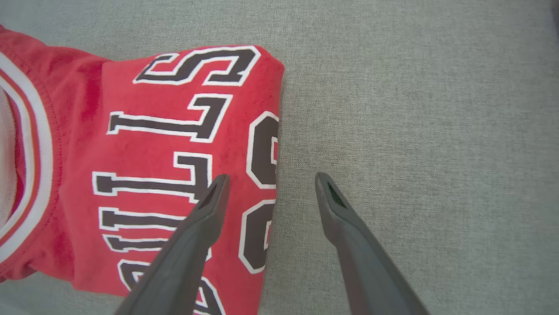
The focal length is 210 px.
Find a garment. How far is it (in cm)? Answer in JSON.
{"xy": [132, 128], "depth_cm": 11.4}
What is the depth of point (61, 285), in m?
0.17
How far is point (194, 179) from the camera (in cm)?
11.2
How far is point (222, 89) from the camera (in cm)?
11.4
